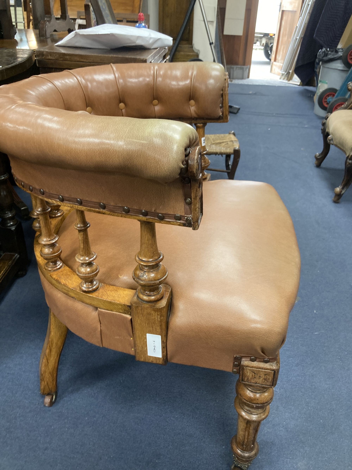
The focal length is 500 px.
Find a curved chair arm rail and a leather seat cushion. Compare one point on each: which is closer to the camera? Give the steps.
Curved chair arm rail: pixel (142, 212), depth ≈ 91.7 cm
Leather seat cushion: pixel (203, 274), depth ≈ 107.3 cm
Compare the depths: 91.7 < 107.3
Answer: curved chair arm rail
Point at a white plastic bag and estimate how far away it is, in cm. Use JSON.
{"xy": [116, 37], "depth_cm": 182.2}
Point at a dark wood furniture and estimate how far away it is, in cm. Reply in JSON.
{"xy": [93, 57], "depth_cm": 174.6}
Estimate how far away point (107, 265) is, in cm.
110.6
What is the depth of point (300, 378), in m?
1.47
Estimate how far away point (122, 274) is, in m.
1.08
